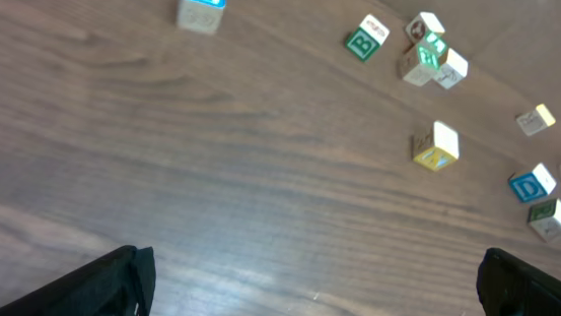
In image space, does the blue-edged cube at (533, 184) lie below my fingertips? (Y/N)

N

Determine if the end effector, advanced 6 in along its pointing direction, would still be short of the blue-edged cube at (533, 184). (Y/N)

Y

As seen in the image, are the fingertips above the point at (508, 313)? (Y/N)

Y

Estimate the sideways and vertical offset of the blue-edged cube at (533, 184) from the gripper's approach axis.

right 10.0 in / down 4.8 in

